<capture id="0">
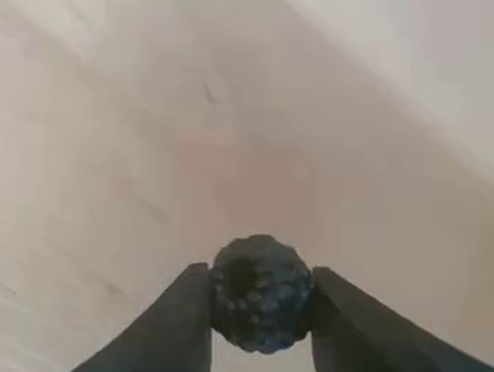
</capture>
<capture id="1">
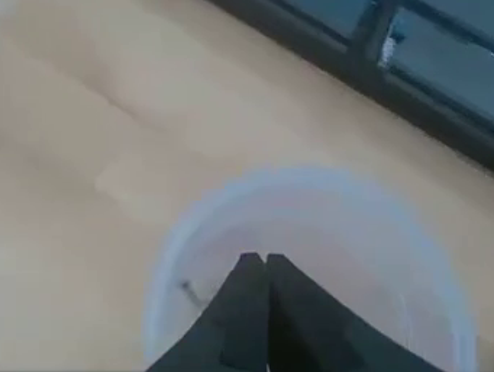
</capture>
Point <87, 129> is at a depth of 245 millimeters.
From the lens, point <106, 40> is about 272 millimeters away.
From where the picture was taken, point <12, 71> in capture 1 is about 251 millimeters away.
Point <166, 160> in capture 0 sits 127 millimeters from the camera.
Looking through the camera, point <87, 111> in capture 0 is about 124 millimeters away.
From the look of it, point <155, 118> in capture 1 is 256 millimeters from the camera.
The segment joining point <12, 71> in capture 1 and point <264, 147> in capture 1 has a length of 144 millimeters.
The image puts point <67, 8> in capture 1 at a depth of 277 millimeters.
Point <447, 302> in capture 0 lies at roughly 139 millimeters from the camera.
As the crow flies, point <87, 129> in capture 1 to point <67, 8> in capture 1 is 85 millimeters.
